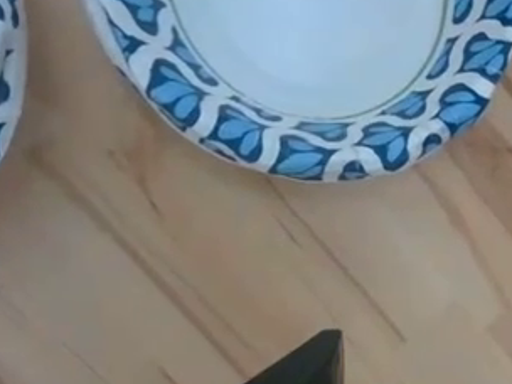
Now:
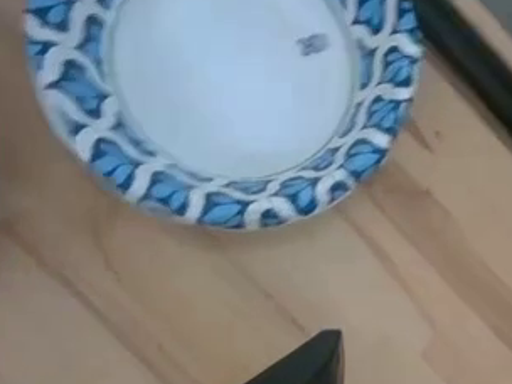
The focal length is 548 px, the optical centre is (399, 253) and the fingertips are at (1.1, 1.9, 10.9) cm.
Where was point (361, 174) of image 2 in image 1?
[458, 127]
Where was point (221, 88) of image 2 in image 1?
[291, 6]
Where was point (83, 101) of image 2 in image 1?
[137, 11]
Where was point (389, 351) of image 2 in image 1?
[456, 322]
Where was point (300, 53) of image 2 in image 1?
out of view
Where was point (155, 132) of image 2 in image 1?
[215, 54]
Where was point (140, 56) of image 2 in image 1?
out of view
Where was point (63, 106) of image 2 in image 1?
[115, 16]
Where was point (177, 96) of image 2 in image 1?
[240, 12]
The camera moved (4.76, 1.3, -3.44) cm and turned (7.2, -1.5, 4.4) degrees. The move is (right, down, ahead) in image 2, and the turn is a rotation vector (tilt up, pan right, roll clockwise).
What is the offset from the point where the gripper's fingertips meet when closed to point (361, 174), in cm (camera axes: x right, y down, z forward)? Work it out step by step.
Same point in image 1: (458, 127)
Lens distortion: small
Corrected for the turn = (458, 127) rotated by (-7.2, 1.5, -4.4) degrees = (464, 193)
Parallax in x = 464 − 361 = 103 px
Pixels from centre = 464 − 399 = 65 px
Depth = (focal length × move right − pixels from centre × move ahead) / parallax = (548 × 4.76 − 65 × (-3.44)) / 103 = (2608.48 − (-223.6)) / 103 = 2832.08 / 103 = 27.5 cm
Right of the camera = (x − centre x) × depth / focal length = (361 − 399) × 27.5 / 548 = -1.9 cm
Down from the camera = (y − centre y) × depth / focal length = (174 − 253) × 27.5 / 548 = -4.0 cm
From the fingertips = (right, down, depth) − fingertips = (-1.9, -4.0, 27.5) − (1.1, 1.9, 10.9) = (-3.0, -5.9, 16.6) cm
Is that point where the fingertips would close? no
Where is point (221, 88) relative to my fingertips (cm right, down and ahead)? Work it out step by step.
Same point in image 1: (291, 6)
Lens distortion: small
Corrected for the turn = (291, 6) rotated by (-7.2, 1.5, -4.4) degrees = (295, 94)
Parallax in x = 295 − 221 = 74 px
Pixels from centre = 295 − 399 = -104 px
Depth = (focal length × move right − pixels from centre × move ahead) / parallax = (548 × 4.76 − (-104) × (-3.44)) / 74 = (2608.48 − 357.76) / 74 = 2250.72 / 74 = 30.4 cm
Right of the camera = (x − centre x) × depth / focal length = (221 − 399) × 30.4 / 548 = -9.9 cm
Down from the camera = (y − centre y) × depth / focal length = (88 − 253) × 30.4 / 548 = -9.2 cm
From the fingertips = (right, down, depth) − fingertips = (-9.9, -9.2, 30.4) − (1.1, 1.9, 10.9) = (-11.0, -11.1, 19.5) cm
Is that point where the fingertips would close? no
